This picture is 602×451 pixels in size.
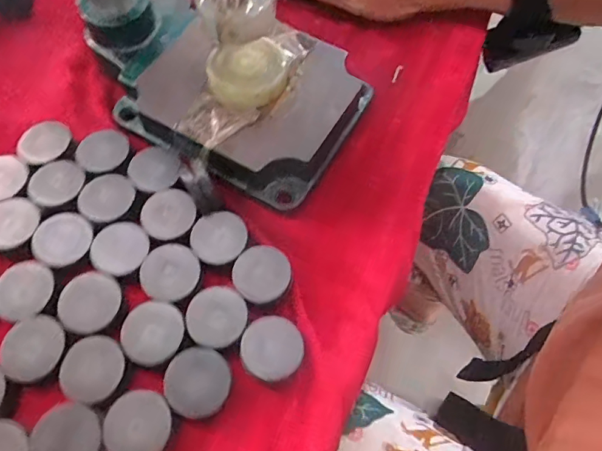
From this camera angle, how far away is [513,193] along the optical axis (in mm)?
454

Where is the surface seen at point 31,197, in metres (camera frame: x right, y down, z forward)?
(-0.162, -0.017, 0.283)

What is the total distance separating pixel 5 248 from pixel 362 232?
0.208 m

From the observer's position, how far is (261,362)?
24.1 cm

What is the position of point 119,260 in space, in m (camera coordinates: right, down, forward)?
(-0.102, 0.020, 0.264)

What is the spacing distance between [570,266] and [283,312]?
0.304 meters

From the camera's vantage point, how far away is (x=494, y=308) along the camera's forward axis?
0.458 m

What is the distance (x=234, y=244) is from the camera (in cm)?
26.9

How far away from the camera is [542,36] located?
1.243 ft

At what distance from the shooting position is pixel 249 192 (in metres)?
0.292

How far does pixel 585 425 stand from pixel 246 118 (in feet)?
0.809

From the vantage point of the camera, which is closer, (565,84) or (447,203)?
(447,203)

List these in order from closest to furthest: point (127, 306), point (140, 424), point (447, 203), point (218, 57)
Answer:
point (140, 424)
point (127, 306)
point (218, 57)
point (447, 203)

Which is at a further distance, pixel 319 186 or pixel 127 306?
pixel 319 186

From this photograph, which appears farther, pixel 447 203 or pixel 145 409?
pixel 447 203

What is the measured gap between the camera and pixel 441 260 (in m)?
0.481

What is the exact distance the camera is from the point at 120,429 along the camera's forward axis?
0.739 feet

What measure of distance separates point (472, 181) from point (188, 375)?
339mm

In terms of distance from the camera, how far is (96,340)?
0.243m

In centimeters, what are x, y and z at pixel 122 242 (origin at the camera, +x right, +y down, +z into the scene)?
(-10.3, 1.0, 27.0)

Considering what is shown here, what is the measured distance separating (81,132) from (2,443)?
19.5 cm

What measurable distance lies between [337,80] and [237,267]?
0.455ft

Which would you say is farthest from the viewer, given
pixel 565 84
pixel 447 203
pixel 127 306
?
pixel 565 84
